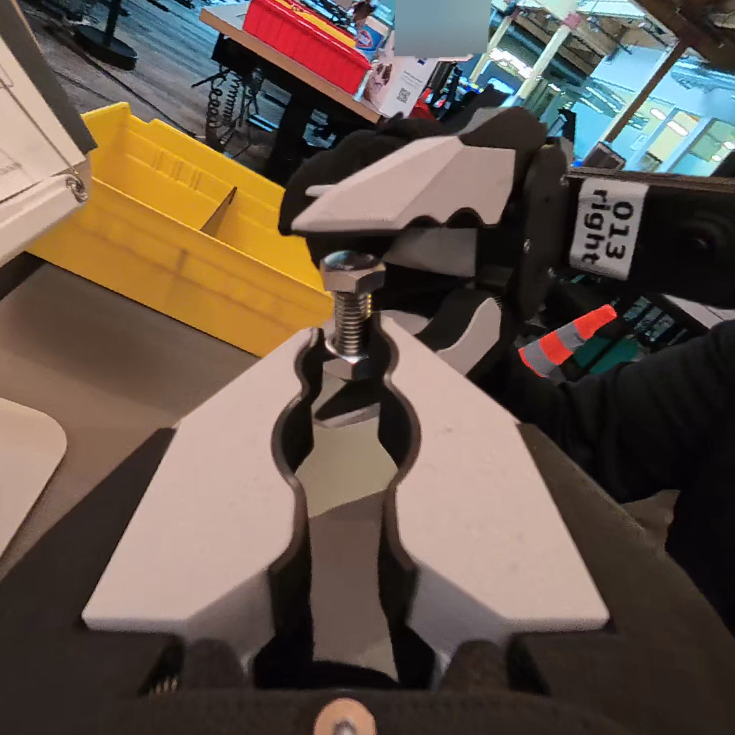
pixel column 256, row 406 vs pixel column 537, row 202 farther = pixel column 537, row 202
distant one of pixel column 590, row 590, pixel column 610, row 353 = pixel column 610, row 353
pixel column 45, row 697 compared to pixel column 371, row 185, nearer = pixel column 45, row 697
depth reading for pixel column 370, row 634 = 349 mm
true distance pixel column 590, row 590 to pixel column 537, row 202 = 173 mm
